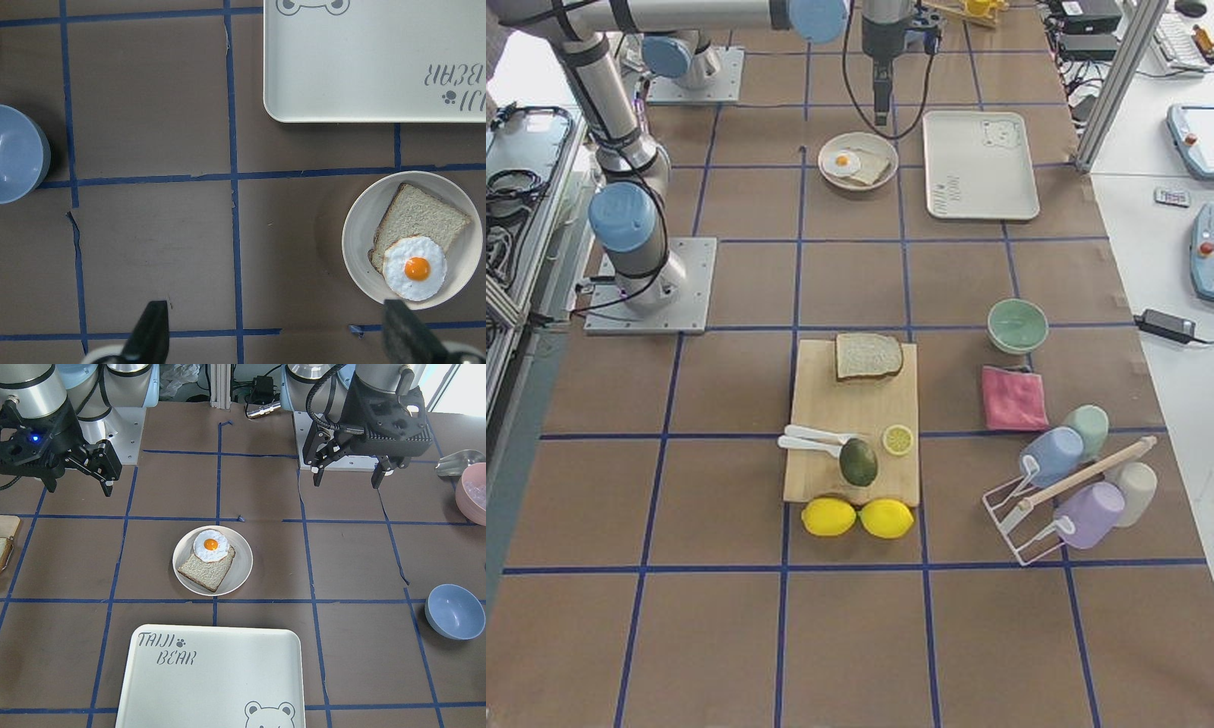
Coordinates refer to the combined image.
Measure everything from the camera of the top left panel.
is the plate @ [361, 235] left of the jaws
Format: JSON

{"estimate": false}

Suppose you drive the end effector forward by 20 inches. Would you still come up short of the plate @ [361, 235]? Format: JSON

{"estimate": false}

